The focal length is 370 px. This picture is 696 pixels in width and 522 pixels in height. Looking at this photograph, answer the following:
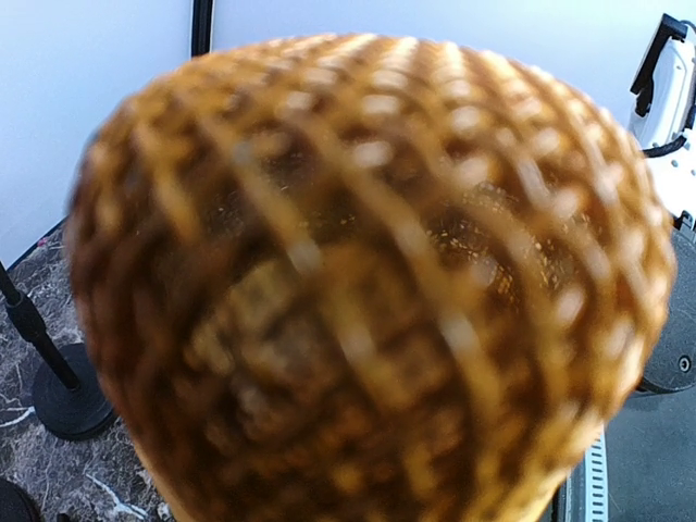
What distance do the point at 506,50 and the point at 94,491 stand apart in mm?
822

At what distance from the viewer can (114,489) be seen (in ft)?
0.82

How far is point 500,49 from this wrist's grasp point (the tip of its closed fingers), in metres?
0.67

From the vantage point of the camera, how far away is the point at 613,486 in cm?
31.1

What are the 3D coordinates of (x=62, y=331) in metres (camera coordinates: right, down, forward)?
(-0.324, 0.080, 0.351)

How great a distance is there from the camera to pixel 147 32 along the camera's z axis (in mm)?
520

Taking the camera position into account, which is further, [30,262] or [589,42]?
[589,42]

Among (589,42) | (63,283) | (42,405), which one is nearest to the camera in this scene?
(42,405)

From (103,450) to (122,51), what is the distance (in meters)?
0.59

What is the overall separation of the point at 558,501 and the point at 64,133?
2.679 feet

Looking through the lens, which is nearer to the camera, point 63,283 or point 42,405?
point 42,405

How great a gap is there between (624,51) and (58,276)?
37.90 inches

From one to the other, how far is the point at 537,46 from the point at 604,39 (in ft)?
0.42

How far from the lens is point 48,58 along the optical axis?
13.92 inches

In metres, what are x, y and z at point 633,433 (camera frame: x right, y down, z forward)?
(0.411, 0.237, 0.368)

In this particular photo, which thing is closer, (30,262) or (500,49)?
(30,262)

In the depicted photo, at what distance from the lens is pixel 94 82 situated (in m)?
0.46

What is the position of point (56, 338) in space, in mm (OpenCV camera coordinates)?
(-328, 88, 341)

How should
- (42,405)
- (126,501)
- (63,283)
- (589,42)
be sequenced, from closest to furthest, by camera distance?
(126,501)
(42,405)
(63,283)
(589,42)

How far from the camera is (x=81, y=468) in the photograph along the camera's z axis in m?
0.25

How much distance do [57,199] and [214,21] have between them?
478mm

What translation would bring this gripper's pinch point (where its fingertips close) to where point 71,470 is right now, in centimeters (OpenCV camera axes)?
(-25.3, 14.0, 15.7)

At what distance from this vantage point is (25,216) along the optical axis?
41.7cm

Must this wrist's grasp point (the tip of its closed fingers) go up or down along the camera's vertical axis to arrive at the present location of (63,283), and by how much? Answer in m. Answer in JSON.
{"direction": "up", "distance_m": 0.027}

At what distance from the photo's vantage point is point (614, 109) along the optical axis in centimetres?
51.6

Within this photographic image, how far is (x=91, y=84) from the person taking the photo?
45.6 centimetres

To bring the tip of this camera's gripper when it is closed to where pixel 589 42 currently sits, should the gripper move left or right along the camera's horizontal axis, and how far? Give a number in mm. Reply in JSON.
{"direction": "right", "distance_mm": 432}
